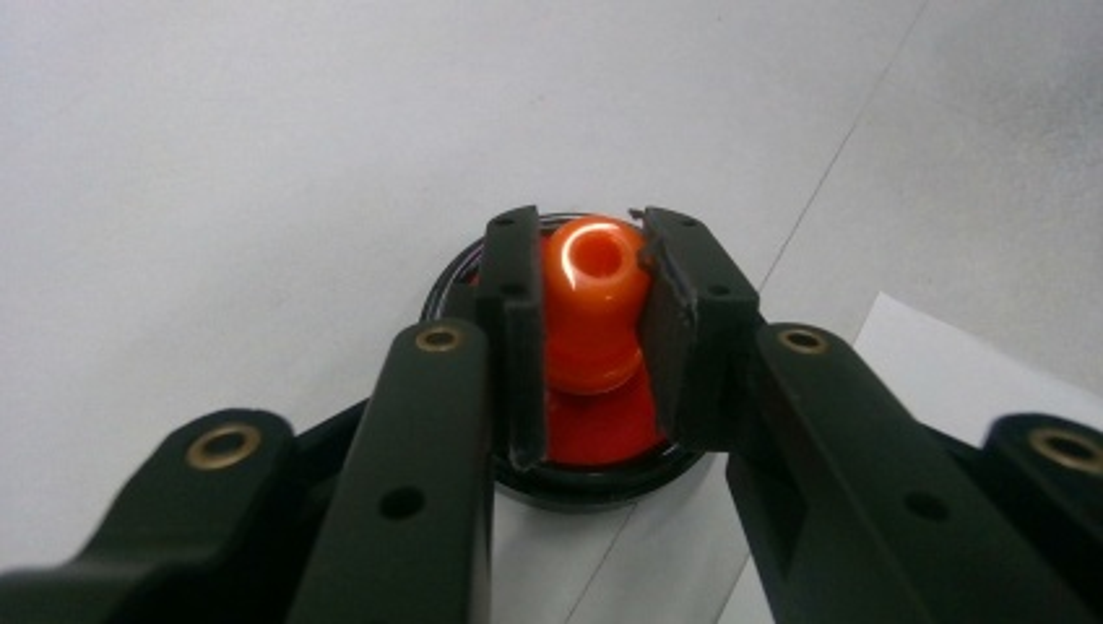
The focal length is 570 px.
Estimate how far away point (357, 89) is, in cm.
17.5
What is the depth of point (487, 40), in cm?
19.1
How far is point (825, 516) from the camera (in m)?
0.054
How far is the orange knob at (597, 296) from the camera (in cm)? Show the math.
True size: about 3.2 cm
Endpoints: (597, 217), (597, 391)
Apparent size = 391 - 217 = 174 px
Distance from the camera = focal length * true size / apparent size = 570 * 3.2 / 174 = 10.5 cm
